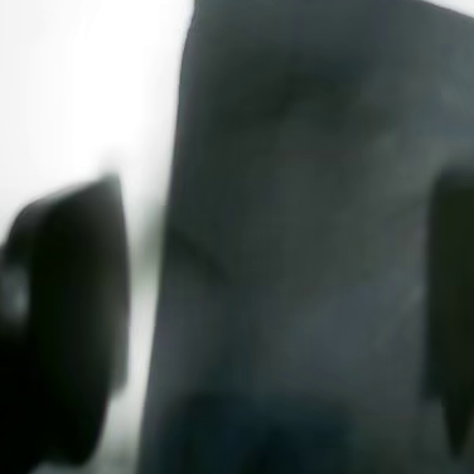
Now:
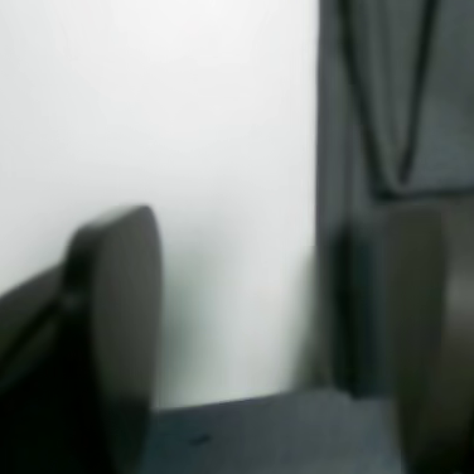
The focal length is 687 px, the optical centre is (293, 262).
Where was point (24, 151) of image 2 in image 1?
out of view
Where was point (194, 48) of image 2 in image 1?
out of view
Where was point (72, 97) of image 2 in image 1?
out of view
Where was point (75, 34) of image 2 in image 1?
out of view
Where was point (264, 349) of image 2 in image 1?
out of view
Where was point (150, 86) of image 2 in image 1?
out of view
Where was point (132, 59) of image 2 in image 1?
out of view
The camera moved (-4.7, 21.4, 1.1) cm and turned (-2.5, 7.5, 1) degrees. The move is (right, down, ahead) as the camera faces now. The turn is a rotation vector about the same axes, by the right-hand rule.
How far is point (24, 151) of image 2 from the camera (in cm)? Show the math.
Match in image 1: out of view, so can't triangulate
Depth ≈ 14.4 cm
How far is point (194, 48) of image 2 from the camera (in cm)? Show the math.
Match in image 1: out of view, so can't triangulate
Depth ≈ 14.2 cm
